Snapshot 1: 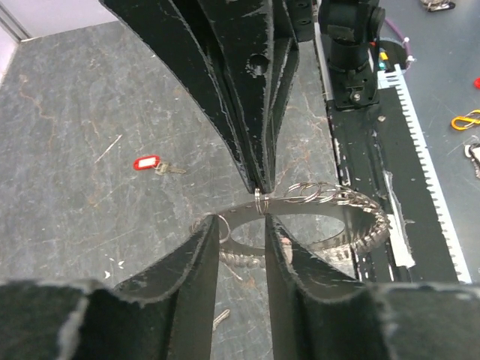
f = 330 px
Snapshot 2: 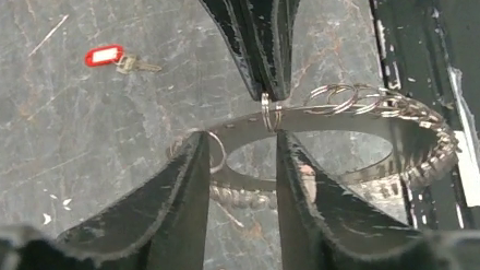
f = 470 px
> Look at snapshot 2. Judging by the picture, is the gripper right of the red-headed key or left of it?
right
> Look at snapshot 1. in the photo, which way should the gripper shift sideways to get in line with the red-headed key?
left
